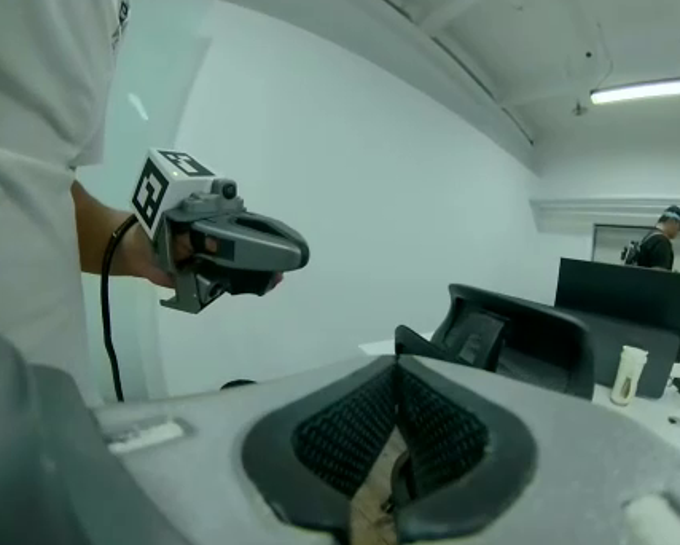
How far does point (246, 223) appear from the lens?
0.256 meters

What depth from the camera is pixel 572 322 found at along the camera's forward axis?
271 millimetres

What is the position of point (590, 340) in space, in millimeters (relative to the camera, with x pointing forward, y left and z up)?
(254, -382, -129)

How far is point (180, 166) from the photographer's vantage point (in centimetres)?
23.5

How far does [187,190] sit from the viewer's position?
229mm

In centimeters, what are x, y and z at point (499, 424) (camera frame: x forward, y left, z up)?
(5.9, -4.5, -4.9)

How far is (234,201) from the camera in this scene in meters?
0.268

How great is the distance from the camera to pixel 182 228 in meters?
0.227

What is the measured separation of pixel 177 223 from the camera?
0.220m

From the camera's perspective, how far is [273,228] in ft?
0.807

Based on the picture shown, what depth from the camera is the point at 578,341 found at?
26.7 centimetres
